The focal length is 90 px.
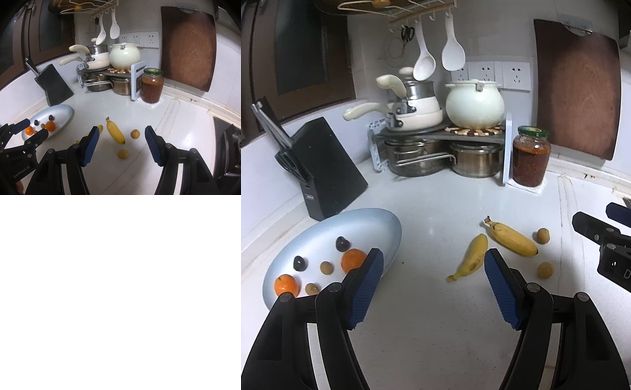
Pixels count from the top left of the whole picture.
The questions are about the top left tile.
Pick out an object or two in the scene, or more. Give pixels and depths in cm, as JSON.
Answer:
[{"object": "oval plate", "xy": [63, 111], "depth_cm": 37.8}, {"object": "banana", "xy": [115, 132], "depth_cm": 25.8}, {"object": "jar", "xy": [152, 86], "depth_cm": 35.2}, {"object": "table", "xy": [173, 127], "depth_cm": 28.2}]

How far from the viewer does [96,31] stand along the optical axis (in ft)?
1.438

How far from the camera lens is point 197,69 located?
28.4cm

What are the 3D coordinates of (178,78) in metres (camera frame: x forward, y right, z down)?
(0.371, 0.267, -0.118)

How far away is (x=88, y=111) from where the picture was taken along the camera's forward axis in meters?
0.384

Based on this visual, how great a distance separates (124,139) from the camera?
0.262m

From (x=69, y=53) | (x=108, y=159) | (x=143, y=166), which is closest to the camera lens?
(x=143, y=166)

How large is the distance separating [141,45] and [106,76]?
26.1 cm

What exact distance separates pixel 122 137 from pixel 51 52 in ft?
2.193

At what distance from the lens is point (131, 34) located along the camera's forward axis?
0.421 meters

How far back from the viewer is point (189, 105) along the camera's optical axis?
0.374 m

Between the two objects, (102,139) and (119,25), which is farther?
(119,25)

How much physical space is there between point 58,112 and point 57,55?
16.05 inches

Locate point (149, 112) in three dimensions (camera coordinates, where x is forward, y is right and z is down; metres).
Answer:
(0.362, 0.109, 0.036)

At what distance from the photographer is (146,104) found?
15.87 inches

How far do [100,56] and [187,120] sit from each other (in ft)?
1.705

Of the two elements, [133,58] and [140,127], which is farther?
[133,58]

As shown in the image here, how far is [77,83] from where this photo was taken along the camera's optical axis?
0.613 meters
